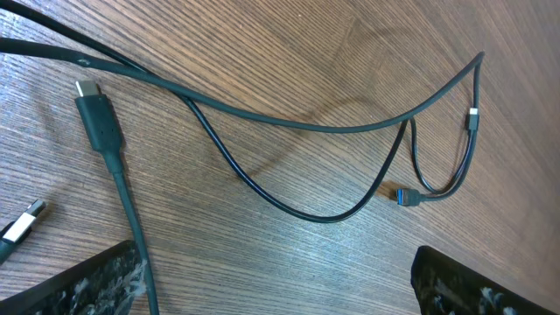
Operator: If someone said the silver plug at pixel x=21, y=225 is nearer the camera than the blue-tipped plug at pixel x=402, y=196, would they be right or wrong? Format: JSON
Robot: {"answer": "right"}
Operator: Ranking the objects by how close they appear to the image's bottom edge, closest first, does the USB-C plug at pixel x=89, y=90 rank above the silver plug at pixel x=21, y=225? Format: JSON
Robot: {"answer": "no"}
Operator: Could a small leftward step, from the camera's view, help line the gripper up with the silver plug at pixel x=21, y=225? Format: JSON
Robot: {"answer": "yes"}
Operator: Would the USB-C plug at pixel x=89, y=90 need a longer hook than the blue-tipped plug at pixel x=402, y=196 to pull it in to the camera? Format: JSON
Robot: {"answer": "no"}
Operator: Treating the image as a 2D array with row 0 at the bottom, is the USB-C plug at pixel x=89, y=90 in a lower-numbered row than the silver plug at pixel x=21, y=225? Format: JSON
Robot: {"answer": "no"}
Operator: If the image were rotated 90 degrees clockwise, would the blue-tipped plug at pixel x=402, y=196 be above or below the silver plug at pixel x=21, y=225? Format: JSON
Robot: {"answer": "below"}
